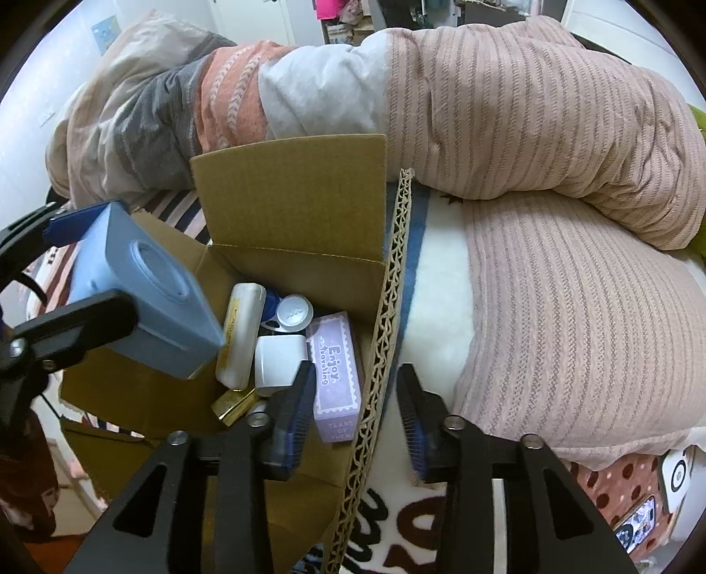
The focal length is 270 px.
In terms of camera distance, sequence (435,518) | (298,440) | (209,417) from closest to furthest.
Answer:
(298,440) → (435,518) → (209,417)

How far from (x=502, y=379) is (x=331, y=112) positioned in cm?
25.6

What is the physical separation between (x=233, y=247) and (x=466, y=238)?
235 millimetres

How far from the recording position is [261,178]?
0.14 m

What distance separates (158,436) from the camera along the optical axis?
13.2cm

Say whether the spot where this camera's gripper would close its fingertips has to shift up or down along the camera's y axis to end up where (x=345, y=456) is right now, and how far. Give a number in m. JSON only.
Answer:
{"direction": "down", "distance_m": 0.089}

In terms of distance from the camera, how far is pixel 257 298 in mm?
202

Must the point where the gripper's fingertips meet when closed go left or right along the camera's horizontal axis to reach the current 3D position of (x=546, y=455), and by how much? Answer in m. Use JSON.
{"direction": "right", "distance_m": 0.054}

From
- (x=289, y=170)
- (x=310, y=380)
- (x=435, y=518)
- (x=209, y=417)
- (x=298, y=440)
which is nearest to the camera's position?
(x=298, y=440)

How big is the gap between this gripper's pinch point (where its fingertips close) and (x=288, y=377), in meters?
0.08

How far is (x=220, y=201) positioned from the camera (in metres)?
0.15

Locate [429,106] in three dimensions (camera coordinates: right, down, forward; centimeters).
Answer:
(6.7, -17.0, 18.5)

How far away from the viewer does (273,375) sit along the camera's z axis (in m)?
0.19

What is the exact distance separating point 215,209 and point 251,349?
0.11 metres

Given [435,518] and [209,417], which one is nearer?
[435,518]

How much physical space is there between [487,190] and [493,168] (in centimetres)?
3.5

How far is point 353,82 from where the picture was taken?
0.18 metres

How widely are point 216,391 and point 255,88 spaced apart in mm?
319

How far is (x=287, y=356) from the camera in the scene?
0.646 feet

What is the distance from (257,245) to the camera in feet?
0.57

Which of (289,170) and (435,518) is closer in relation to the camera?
(289,170)

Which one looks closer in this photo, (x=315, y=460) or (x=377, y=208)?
(x=377, y=208)

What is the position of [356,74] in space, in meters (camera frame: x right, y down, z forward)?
(0.003, -0.198, 0.177)

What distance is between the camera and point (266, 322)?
215 mm

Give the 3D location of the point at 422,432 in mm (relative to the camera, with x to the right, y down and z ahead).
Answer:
(21, 39, 73)

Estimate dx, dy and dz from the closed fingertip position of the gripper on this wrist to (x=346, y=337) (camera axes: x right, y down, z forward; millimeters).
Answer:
(-6, -9, 82)

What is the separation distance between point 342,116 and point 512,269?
0.651ft
